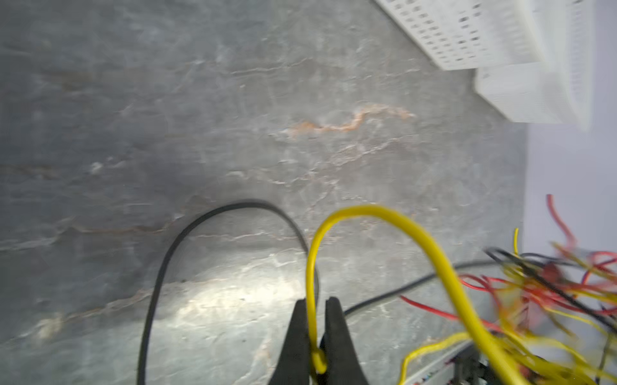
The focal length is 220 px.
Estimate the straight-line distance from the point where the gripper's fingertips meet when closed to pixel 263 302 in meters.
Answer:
0.081

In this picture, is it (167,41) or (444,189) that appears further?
(444,189)

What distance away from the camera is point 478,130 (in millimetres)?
375

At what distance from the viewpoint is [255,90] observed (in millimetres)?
156

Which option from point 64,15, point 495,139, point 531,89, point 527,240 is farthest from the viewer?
point 527,240

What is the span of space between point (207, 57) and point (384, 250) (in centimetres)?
22.6

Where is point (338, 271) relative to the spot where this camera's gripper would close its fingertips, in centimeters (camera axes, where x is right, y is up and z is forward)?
(2.5, -2.1, 10.8)

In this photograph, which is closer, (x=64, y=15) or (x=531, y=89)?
(x=64, y=15)

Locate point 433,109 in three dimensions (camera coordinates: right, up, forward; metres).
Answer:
(0.161, 0.100, 0.291)

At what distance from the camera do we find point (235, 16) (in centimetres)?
14.8

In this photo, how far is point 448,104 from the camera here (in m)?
0.313

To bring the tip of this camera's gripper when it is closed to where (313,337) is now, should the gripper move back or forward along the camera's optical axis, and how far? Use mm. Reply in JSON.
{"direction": "back", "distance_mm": 18}

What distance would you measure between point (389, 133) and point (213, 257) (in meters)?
0.204

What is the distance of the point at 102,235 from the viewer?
0.112 metres

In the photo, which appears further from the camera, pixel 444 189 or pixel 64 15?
pixel 444 189

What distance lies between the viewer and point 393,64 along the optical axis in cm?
24.2

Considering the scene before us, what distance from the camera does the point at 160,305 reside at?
126 mm

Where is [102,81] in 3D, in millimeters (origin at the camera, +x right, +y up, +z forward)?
(-108, 52, 112)

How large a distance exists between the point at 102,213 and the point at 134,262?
0.029 metres

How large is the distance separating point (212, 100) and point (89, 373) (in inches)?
6.02

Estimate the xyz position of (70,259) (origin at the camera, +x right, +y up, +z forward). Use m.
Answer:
(-0.119, -0.032, 0.106)

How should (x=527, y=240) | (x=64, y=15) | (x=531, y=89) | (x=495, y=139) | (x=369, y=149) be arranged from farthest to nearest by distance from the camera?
(x=527, y=240) → (x=495, y=139) → (x=531, y=89) → (x=369, y=149) → (x=64, y=15)

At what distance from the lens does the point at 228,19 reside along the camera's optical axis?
14.5 centimetres

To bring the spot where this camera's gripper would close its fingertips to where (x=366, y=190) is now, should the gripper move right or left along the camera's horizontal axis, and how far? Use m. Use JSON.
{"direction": "right", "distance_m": 0.055}

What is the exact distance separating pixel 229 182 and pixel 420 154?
234 mm

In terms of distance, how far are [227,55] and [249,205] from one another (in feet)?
0.314

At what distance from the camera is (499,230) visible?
0.444m
